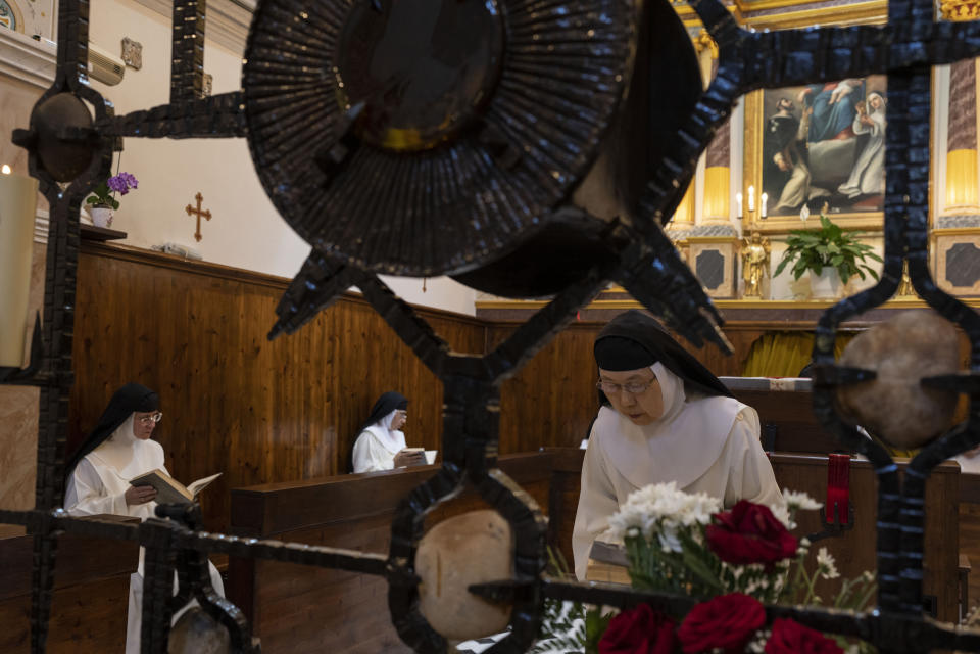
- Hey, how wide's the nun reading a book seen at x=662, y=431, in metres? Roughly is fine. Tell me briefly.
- 0.4 m or so.
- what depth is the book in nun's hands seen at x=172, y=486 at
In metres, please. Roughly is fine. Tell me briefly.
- Estimated at 4.1 m.
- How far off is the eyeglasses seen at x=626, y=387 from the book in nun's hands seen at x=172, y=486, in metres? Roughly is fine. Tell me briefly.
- Close to 1.6 m.
